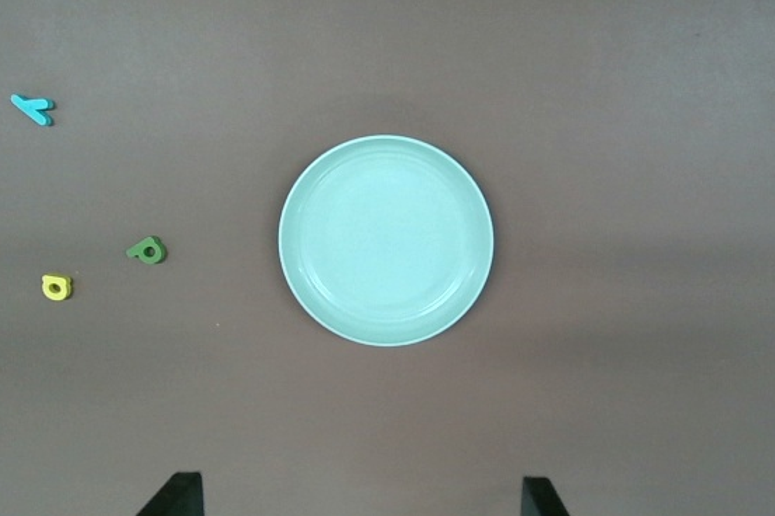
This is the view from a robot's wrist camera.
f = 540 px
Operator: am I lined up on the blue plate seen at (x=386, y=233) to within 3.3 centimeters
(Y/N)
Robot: N
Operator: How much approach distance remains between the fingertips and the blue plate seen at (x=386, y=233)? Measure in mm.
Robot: 365
